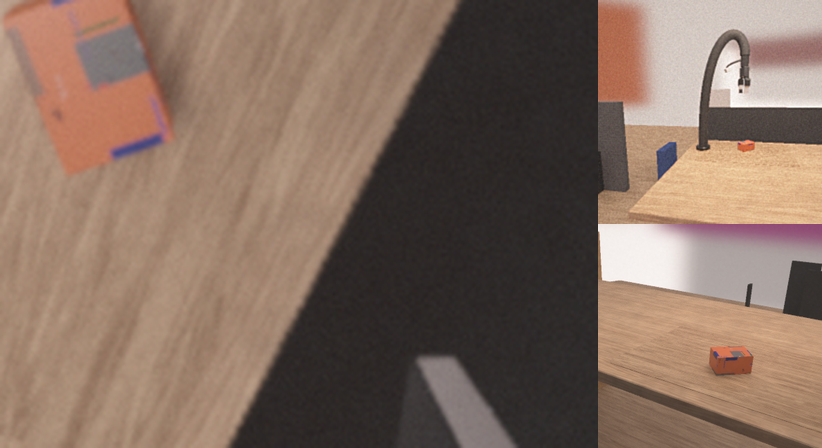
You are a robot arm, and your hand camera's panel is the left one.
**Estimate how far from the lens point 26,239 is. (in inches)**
Around 18.9 inches

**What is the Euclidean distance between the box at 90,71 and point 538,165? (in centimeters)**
Around 70.3 centimeters

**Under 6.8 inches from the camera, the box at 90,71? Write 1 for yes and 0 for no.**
0

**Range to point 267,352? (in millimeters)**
Around 537 millimeters

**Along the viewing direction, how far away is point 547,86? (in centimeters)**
Around 104.9 centimeters

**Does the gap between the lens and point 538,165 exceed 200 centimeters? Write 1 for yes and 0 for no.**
0

